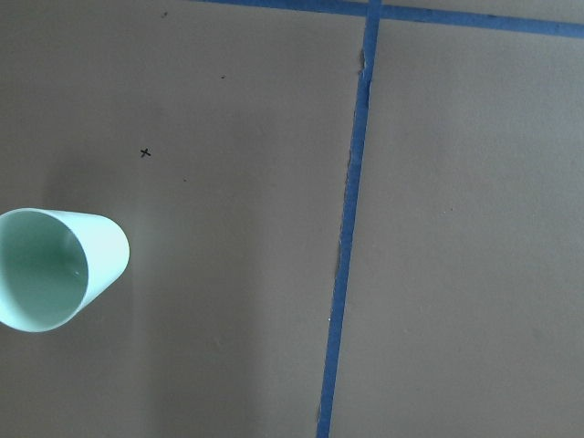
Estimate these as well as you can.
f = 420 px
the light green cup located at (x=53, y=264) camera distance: 32.5 centimetres
